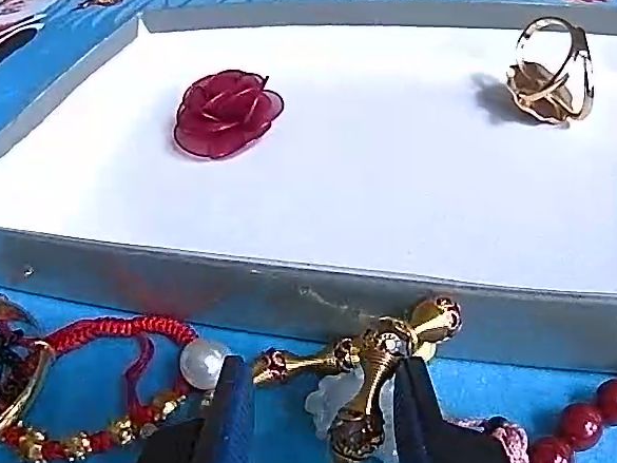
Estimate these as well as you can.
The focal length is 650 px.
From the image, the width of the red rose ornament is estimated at 4.4cm.
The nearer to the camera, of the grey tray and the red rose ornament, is the grey tray.
